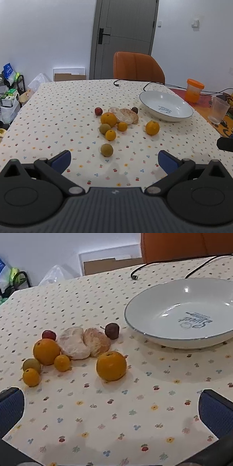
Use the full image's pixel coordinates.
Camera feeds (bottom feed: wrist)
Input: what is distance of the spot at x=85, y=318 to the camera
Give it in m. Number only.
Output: 0.518
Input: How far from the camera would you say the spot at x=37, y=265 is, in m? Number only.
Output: 1.995
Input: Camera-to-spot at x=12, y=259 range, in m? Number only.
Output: 1.993
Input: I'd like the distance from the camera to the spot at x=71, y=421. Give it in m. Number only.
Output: 0.298
